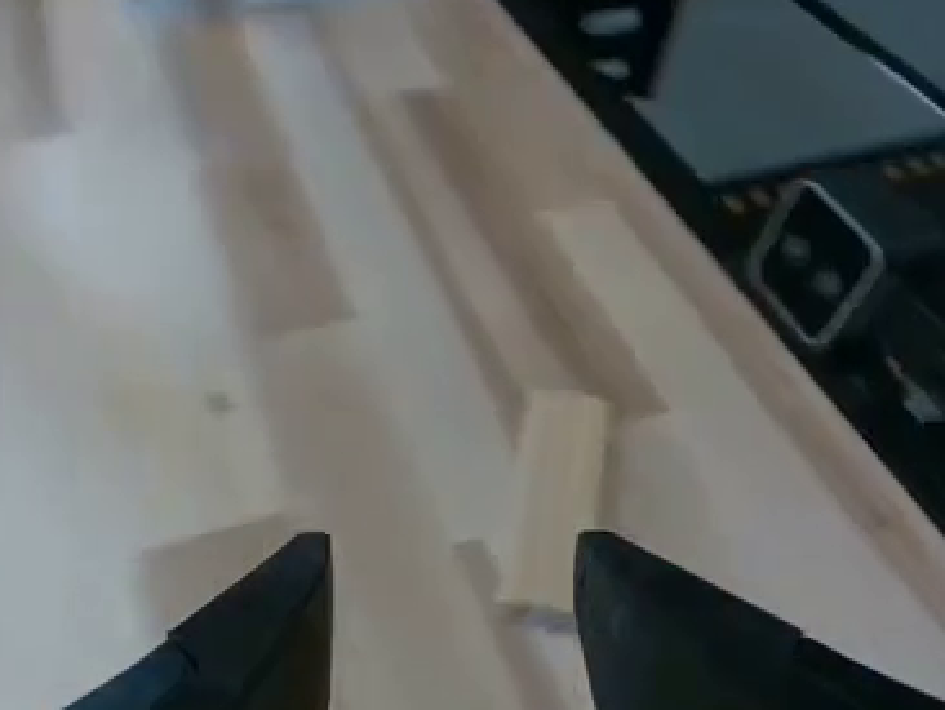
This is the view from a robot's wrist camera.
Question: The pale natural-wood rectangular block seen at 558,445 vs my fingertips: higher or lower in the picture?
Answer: Higher.

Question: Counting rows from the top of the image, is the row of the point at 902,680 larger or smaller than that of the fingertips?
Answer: Larger.

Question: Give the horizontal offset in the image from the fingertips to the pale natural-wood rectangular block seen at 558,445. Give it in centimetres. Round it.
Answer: Right: 5 cm.

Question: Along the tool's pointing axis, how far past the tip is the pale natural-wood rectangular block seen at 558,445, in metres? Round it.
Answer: 0.14 m.

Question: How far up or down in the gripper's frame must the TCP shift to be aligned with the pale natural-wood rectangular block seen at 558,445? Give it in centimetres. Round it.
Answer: Down: 4 cm.

